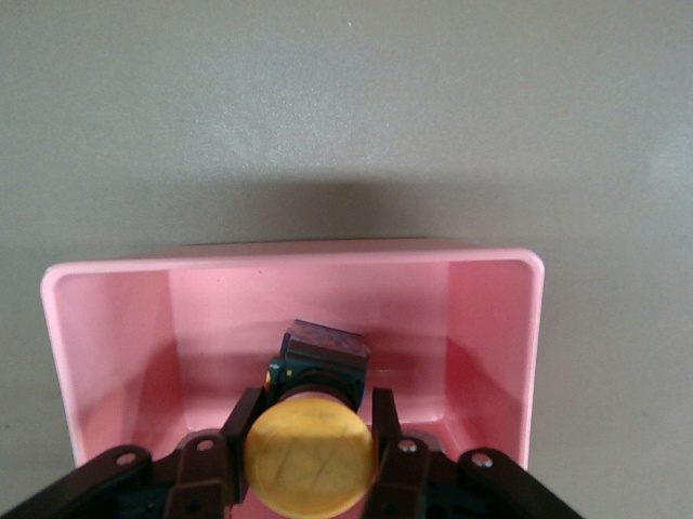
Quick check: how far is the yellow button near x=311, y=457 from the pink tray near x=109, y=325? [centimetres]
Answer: 8.1
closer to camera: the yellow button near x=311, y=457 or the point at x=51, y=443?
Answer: yellow button near x=311, y=457
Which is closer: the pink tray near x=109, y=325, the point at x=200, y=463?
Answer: point at x=200, y=463
